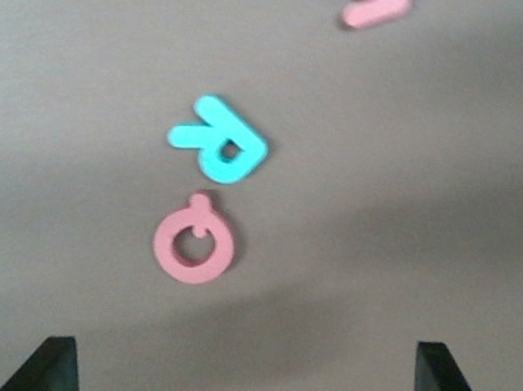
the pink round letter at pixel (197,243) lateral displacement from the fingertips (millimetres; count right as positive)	-26
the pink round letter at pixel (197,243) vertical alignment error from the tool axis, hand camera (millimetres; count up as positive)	+17
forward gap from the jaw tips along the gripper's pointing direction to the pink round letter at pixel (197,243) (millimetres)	82
